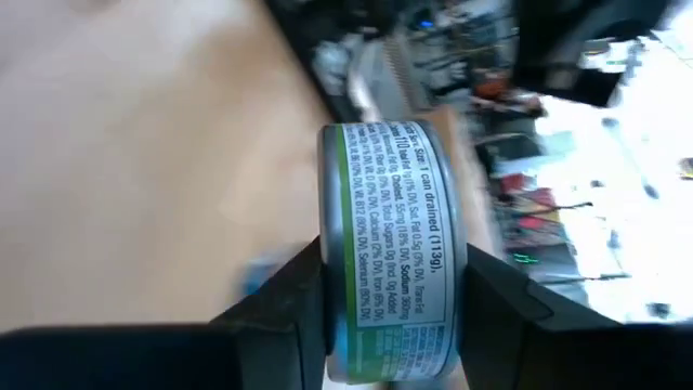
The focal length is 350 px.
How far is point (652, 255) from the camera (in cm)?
298.4
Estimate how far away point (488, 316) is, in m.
0.070
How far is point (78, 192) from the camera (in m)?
0.180
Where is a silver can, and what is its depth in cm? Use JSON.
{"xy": [393, 239], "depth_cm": 8.5}
